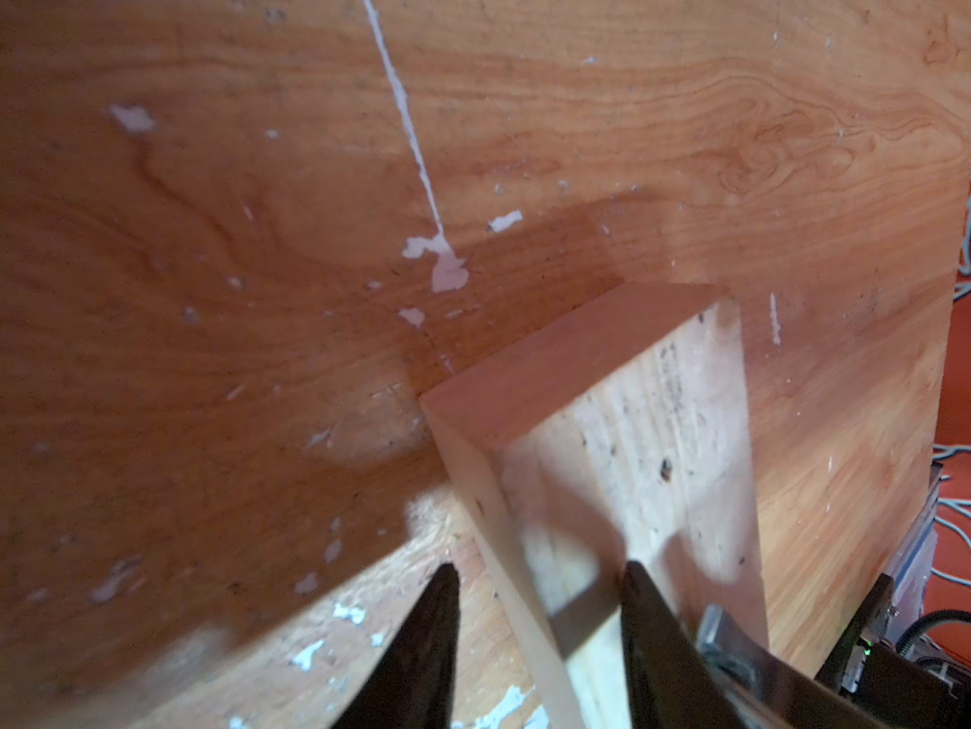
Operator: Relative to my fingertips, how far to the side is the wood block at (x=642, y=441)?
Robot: My estimate is 0.023 m right.
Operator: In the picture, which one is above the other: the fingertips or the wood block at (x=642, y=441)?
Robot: The wood block at (x=642, y=441) appears above the fingertips in the picture.
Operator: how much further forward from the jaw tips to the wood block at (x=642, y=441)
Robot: Estimated 0.011 m.
